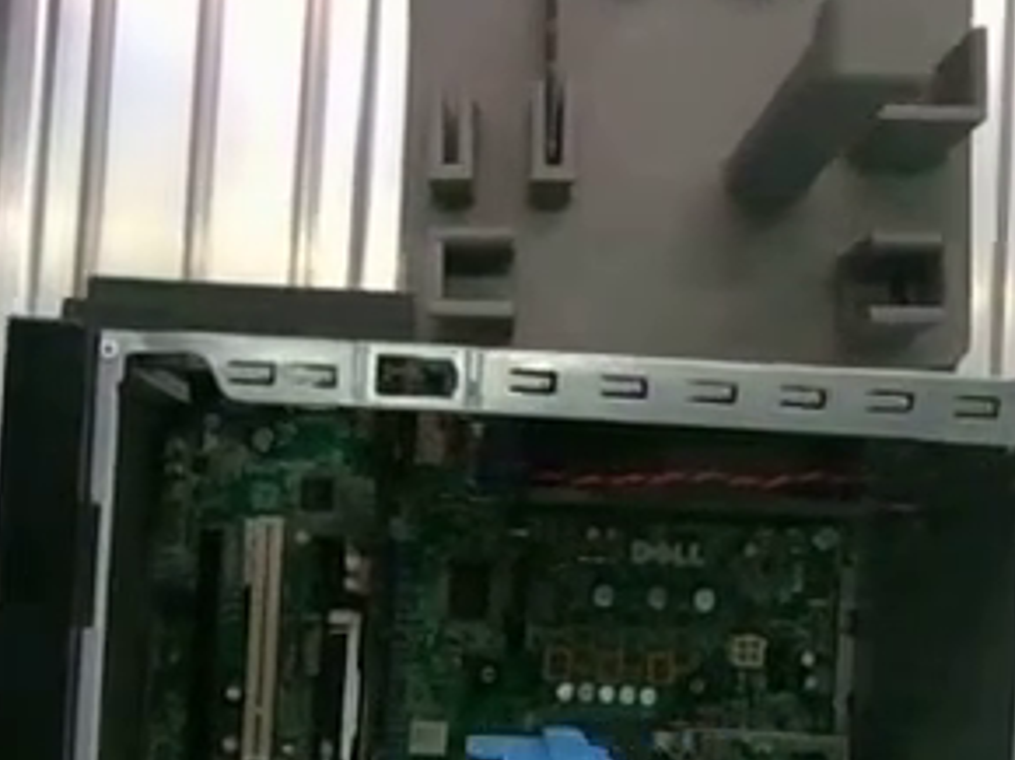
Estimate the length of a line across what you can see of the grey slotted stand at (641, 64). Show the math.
Actual size ≈ 20.2 cm
Endpoints: (411, 64), (981, 64)
Size in pixels = 981 - 411 = 570 px
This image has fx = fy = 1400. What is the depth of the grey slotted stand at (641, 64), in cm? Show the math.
Depth = focal length * actual size / size in pixels = 1400 * 20.2 / 570 = 49.6 cm
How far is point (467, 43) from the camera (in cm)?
50.9
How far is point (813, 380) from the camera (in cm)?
34.0
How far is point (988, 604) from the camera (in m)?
0.380
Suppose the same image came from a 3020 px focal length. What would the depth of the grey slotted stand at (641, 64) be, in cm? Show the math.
Depth = focal length * actual size / size in pixels = 3020 * 20.2 / 570 = 107.0 cm
